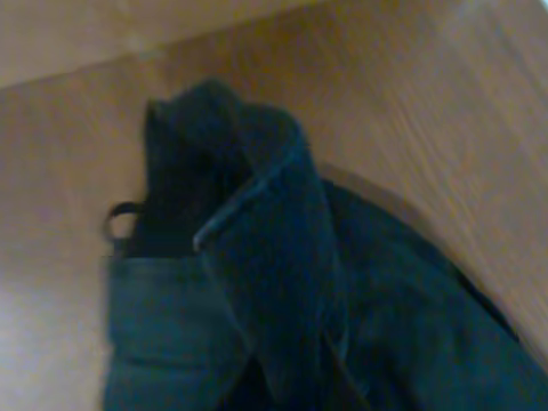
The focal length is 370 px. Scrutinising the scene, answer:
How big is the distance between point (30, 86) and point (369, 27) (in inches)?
12.03

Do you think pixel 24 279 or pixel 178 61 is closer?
pixel 24 279

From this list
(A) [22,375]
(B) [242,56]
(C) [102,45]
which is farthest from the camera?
(B) [242,56]

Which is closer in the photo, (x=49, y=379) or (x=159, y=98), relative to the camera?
(x=49, y=379)

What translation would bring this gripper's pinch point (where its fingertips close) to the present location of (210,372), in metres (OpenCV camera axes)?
(-0.047, 0.076, 0.151)

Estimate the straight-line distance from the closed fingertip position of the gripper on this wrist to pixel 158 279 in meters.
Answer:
0.187

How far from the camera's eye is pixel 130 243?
27.0cm

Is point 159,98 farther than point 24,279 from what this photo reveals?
Yes

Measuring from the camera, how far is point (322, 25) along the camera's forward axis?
357 mm

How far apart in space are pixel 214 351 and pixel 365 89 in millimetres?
255

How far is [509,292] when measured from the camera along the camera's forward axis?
287 mm

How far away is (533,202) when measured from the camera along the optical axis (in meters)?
0.316

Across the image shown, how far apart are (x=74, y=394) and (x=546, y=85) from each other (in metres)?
0.491

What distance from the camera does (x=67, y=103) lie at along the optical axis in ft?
0.995

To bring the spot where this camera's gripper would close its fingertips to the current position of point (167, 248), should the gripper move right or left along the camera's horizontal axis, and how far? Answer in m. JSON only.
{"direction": "left", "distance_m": 0.081}

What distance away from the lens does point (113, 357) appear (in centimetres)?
24.6

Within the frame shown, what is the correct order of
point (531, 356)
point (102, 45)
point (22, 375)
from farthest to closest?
point (102, 45) > point (531, 356) > point (22, 375)

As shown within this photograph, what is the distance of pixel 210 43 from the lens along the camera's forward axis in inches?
13.23

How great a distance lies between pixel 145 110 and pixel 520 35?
1.294 ft

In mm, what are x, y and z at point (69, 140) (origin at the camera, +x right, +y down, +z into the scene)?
(-157, -49, 293)

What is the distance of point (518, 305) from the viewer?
284mm

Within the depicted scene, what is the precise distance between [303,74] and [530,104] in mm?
232

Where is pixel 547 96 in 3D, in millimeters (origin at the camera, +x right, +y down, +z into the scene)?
(281, -112, 360)

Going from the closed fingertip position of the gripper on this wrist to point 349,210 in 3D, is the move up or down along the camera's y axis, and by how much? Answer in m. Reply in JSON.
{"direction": "up", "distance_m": 0.030}

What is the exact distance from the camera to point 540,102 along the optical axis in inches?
14.03

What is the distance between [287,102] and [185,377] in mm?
228

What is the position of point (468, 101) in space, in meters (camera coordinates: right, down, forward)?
(0.189, -0.101, 0.346)
